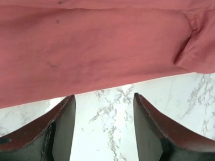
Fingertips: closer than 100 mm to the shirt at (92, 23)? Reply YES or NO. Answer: NO
